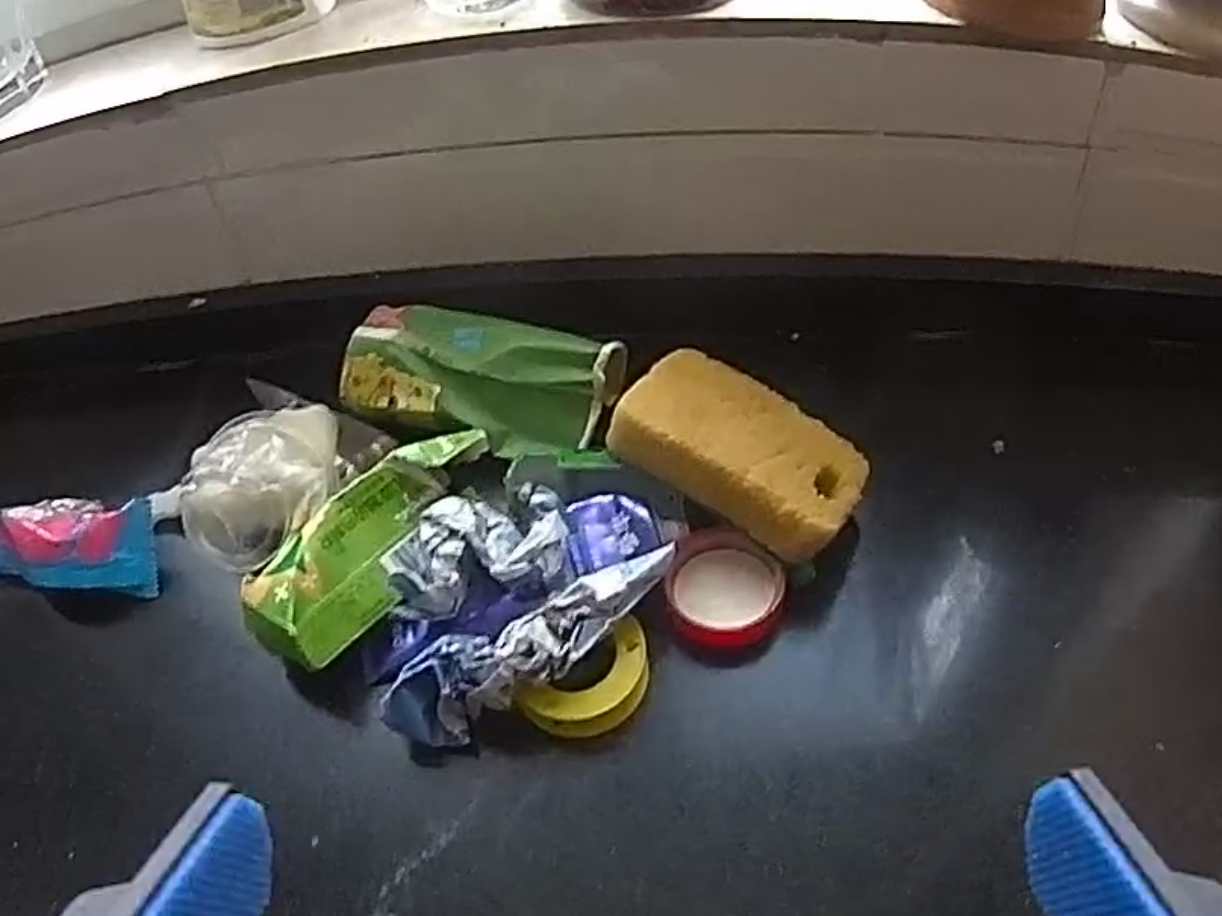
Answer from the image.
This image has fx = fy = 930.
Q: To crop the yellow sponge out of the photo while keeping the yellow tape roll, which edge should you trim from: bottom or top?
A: top
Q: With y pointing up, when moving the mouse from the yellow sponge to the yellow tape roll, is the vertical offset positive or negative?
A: negative
